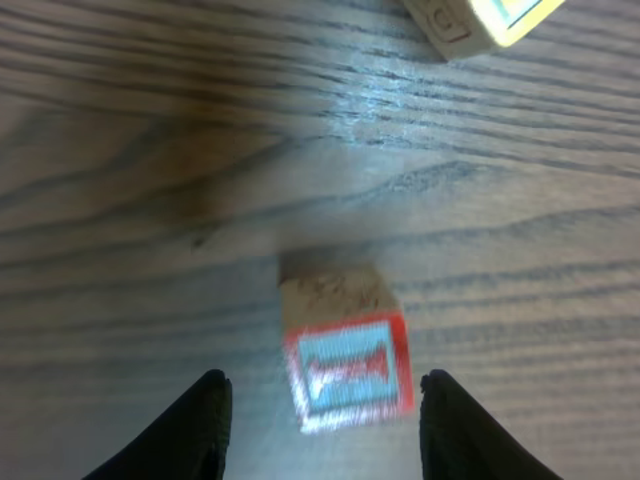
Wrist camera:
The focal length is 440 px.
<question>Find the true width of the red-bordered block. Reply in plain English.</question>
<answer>Side to side, the width of the red-bordered block is about 28 millimetres.</answer>
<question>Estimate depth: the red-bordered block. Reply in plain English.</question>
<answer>The distance from the camera to the red-bordered block is 101 millimetres.</answer>
